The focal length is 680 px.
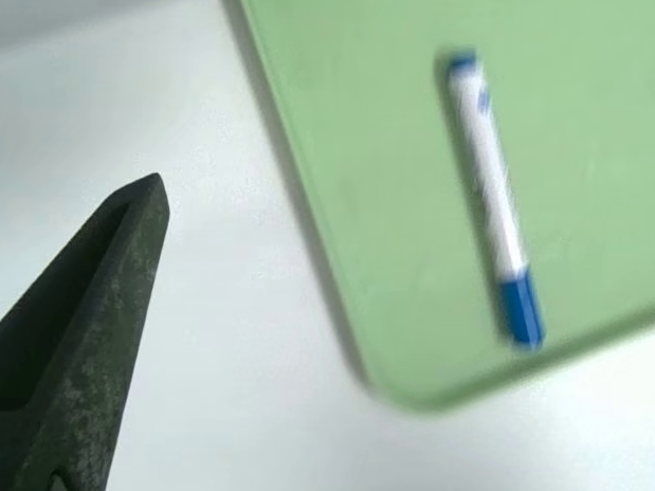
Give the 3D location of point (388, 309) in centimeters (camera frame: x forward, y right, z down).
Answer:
(33.4, 3.1, 3.1)

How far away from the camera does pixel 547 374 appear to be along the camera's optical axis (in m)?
0.35

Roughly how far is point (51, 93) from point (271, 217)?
11.2cm

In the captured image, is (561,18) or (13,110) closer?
(13,110)

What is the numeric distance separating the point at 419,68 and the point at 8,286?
21.4cm

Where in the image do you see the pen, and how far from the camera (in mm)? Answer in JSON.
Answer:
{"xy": [492, 193], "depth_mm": 320}

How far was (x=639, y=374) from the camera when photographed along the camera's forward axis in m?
0.36

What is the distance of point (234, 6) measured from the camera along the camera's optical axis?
31.4 centimetres

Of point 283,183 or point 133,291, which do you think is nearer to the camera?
point 133,291

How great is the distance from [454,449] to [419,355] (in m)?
0.05

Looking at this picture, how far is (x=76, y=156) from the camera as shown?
0.31 meters

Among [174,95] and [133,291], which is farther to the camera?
[174,95]

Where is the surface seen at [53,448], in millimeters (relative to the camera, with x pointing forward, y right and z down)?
(76, -30, 22)

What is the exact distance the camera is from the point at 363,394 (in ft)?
1.11

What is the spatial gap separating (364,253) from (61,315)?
0.24 meters

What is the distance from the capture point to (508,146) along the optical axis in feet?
1.09

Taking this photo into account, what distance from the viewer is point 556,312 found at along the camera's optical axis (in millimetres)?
345

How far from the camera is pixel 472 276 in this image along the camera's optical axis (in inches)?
13.29
